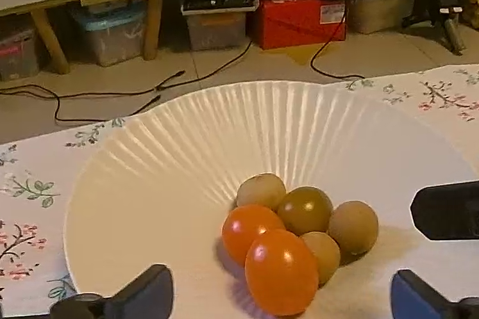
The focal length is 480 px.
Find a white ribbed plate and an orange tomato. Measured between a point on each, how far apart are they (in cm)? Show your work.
White ribbed plate: pixel (152, 198), depth: about 24.8 cm
Orange tomato: pixel (280, 261), depth: about 19.8 cm
Offset in the image plane: about 7.2 cm
Depth offset = 24.8 - 19.8 = 5.0 cm
Distance = sqrt(offset in the image plane^2 + depth offset^2) = sqrt(7.2^2 + 5.0^2) = 8.8 cm
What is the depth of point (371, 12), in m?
1.225
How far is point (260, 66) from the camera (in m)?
1.108
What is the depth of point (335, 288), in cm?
22.6
